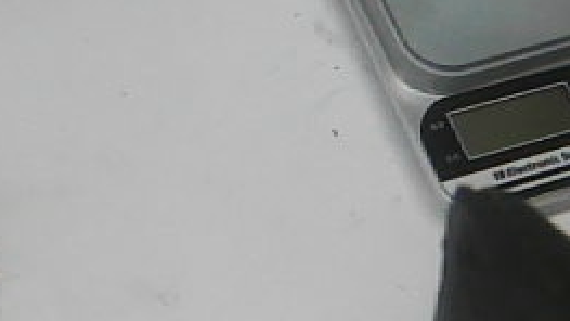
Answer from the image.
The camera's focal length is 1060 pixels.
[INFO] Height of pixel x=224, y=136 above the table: 0.0 cm
